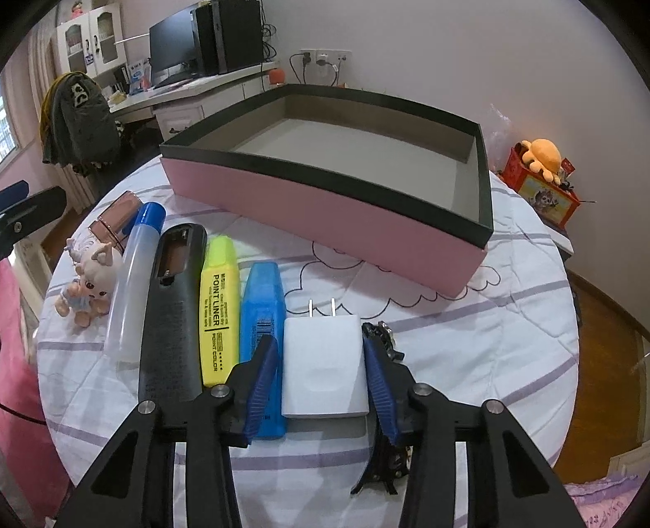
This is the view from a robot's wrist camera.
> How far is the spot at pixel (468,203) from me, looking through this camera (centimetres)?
The camera is 18.3 centimetres from the spot at pixel (468,203).
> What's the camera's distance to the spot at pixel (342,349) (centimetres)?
That's 11.4 centimetres.
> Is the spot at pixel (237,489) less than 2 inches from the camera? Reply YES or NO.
NO
